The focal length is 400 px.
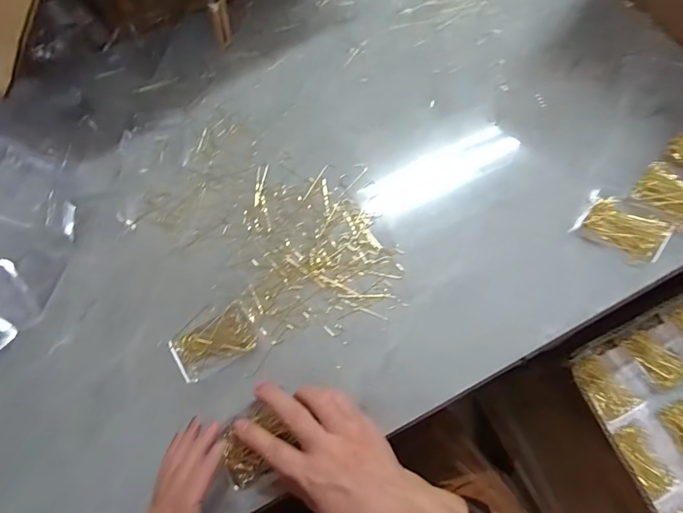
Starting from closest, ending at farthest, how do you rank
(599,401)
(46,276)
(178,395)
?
(178,395)
(46,276)
(599,401)

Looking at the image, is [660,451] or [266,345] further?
[660,451]

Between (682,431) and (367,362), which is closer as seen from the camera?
(367,362)

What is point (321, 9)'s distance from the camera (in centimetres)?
57.0

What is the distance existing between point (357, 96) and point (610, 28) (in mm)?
354

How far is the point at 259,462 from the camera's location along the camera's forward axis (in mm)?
348

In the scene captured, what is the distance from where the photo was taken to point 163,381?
391 millimetres

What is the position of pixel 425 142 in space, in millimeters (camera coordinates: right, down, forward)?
(102, -138, 488)

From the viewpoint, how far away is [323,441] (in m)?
0.326

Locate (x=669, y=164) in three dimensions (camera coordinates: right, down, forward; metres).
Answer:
(0.358, -0.100, 0.438)

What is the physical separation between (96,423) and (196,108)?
14.74 inches

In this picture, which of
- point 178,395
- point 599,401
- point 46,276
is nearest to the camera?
point 178,395

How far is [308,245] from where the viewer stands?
0.435m

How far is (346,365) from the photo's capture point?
386 mm

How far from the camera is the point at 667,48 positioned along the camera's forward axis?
52.5 centimetres

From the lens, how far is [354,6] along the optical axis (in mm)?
568

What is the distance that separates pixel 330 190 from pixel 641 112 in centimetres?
39.0

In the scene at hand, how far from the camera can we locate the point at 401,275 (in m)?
0.420

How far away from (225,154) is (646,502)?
0.583 metres

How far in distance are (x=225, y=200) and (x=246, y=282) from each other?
0.343 feet

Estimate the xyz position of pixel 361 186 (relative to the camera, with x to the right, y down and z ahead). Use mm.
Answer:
(23, -81, 462)

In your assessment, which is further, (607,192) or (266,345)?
(607,192)

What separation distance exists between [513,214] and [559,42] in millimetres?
269
